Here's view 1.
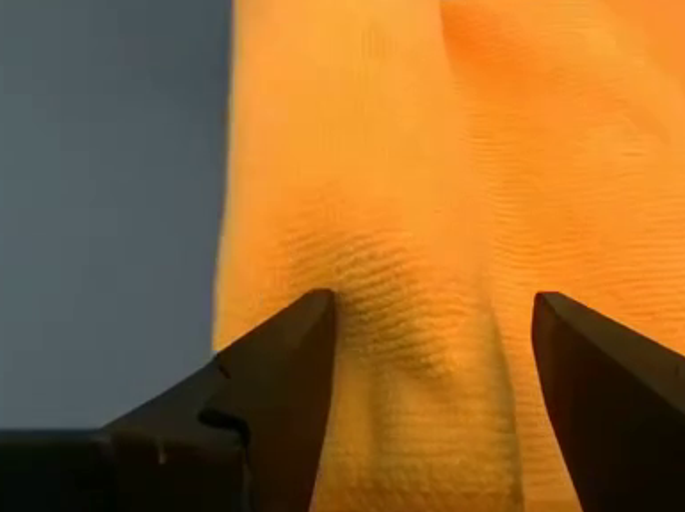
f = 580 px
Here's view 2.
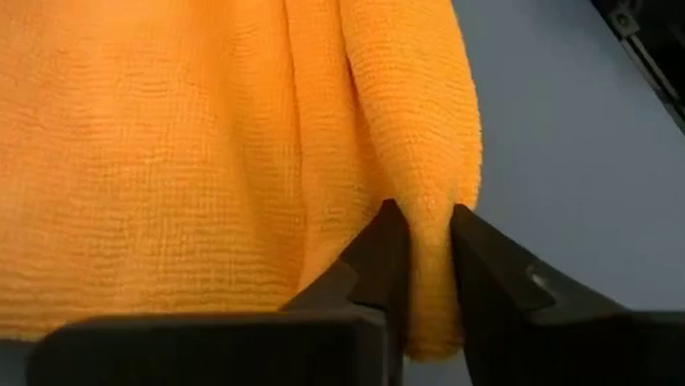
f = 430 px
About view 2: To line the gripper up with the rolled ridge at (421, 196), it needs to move 0.2 cm left.
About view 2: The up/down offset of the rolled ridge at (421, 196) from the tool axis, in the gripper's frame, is 1.1 cm up.
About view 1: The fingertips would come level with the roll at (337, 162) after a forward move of 2.8 cm.
